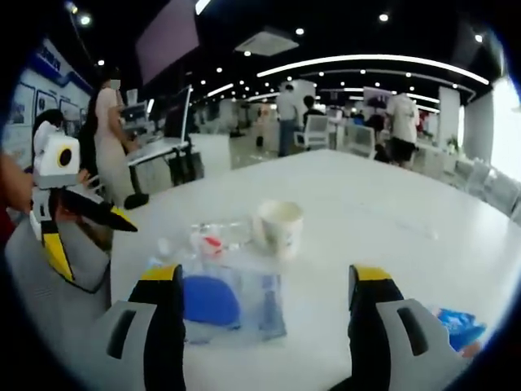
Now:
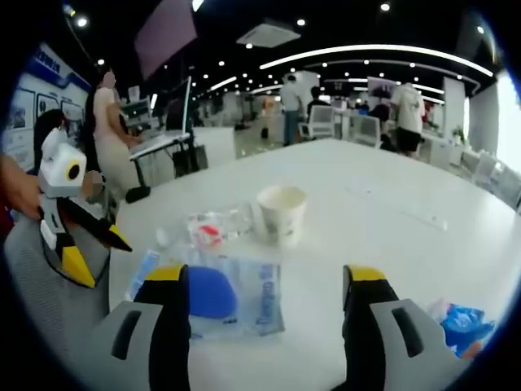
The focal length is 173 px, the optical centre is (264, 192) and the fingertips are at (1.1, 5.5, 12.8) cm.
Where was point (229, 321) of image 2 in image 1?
[233, 327]
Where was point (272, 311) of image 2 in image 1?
[274, 318]
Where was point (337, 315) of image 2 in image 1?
[336, 320]
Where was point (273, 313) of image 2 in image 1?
[275, 319]
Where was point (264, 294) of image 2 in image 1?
[267, 302]
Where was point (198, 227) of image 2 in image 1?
[200, 238]
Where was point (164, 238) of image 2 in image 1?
[166, 247]
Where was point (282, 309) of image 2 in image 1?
[284, 316]
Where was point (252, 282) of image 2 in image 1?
[254, 291]
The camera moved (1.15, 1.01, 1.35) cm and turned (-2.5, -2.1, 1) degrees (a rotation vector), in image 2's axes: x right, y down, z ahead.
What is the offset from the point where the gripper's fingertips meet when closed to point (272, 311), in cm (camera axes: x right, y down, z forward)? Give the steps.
Same point in image 1: (274, 318)
Lens distortion: too large to triangulate
Depth ≈ 14.3 cm
Right of the camera ≈ 0.8 cm
Down from the camera ≈ 12.0 cm
From the fingertips = (right, down, depth) − fingertips = (0.8, 12.0, 14.3) − (1.1, 5.5, 12.8) = (-0.3, 6.5, 1.5) cm
If I closed now, would that point be between the fingertips? no
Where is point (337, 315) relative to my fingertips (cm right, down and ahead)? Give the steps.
Same point in image 1: (336, 320)
Lens distortion: too large to triangulate
Depth ≈ 14.8 cm
Right of the camera ≈ 8.4 cm
Down from the camera ≈ 14.2 cm
From the fingertips = (right, down, depth) − fingertips = (8.4, 14.2, 14.8) − (1.1, 5.5, 12.8) = (7.3, 8.7, 2.0) cm
If I closed now, would that point be between the fingertips? no
